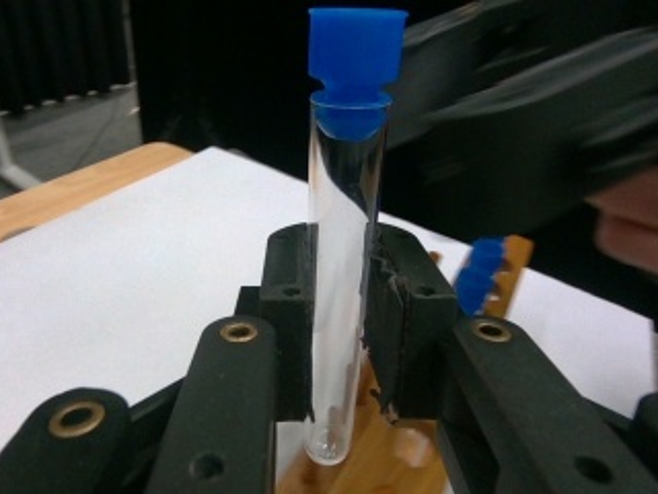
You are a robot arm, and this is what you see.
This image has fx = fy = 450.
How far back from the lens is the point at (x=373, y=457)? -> 17.3 centimeters
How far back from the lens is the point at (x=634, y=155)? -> 7.5 centimeters
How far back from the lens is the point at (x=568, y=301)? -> 41.8 centimeters
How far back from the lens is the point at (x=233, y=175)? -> 51.3 centimeters
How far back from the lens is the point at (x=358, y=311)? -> 8.6 centimeters
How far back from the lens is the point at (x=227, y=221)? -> 43.9 centimeters
